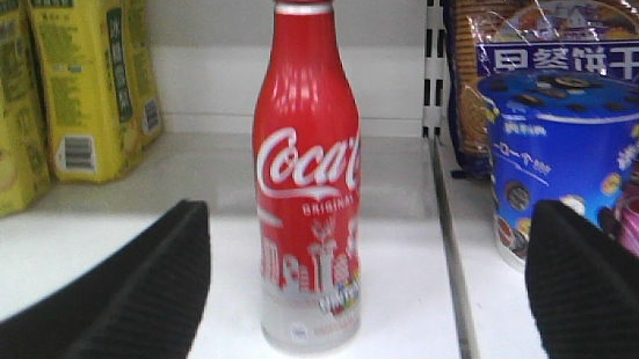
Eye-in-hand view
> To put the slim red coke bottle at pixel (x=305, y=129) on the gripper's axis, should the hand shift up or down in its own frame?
down
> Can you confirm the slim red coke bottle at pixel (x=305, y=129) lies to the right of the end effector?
No
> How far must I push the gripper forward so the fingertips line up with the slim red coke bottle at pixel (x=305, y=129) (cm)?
12.8
